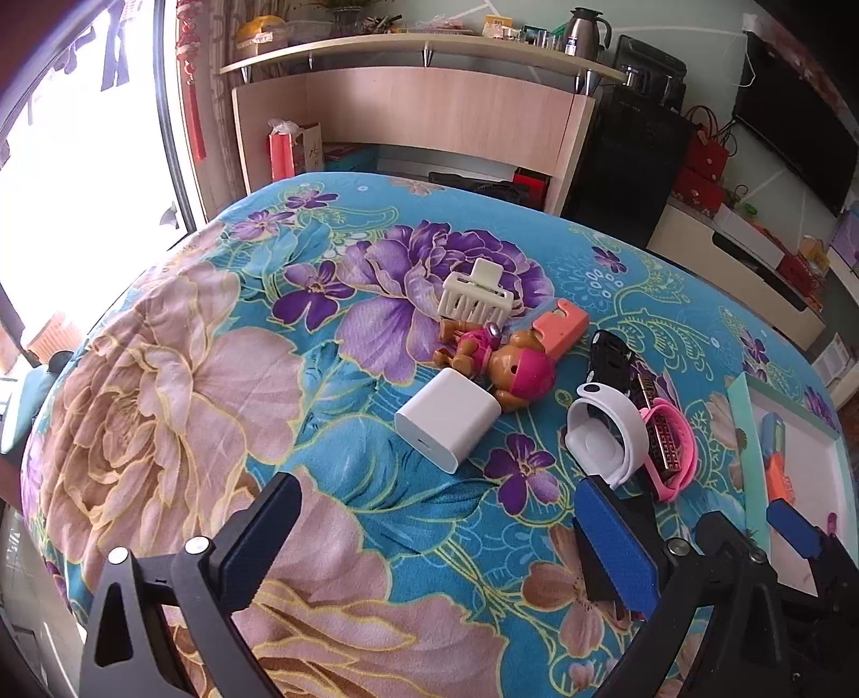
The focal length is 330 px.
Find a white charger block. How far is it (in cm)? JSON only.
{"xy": [448, 419], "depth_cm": 16.7}
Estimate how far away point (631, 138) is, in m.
0.759
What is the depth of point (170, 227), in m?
1.167
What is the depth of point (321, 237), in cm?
29.5
